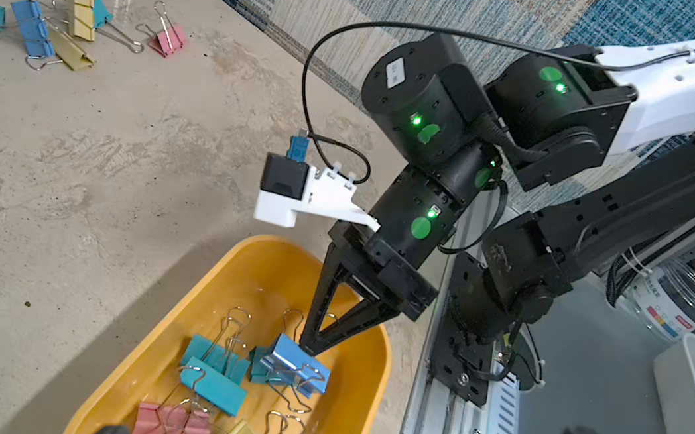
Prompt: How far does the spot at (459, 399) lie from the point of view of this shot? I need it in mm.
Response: 477

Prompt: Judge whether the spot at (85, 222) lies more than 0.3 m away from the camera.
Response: Yes.

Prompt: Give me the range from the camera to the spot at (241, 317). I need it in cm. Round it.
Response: 41

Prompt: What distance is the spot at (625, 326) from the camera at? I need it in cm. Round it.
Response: 71

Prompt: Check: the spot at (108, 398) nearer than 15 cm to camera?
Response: No.

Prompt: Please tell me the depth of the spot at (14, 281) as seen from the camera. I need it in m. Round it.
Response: 0.34

